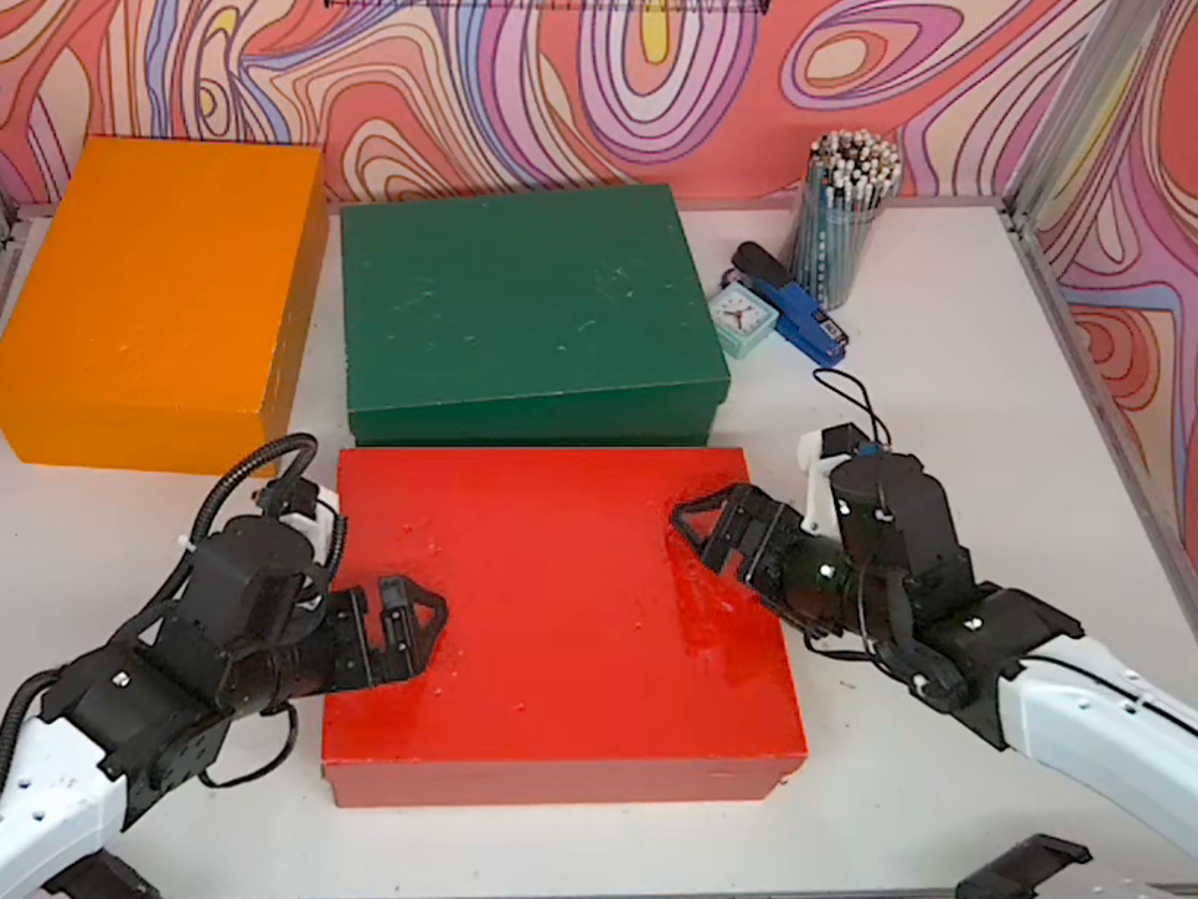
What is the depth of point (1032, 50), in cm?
112.0
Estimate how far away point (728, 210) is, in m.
1.208
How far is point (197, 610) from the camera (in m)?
0.615
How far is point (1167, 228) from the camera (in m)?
1.020
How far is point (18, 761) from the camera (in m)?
0.534
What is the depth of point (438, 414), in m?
0.925
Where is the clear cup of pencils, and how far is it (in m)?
(852, 174), 1.007 m
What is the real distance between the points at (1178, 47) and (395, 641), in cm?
91.2
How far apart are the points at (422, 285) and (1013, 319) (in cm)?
63.3
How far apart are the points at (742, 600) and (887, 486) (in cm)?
18.7
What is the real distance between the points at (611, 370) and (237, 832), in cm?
47.7
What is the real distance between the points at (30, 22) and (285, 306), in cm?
40.3
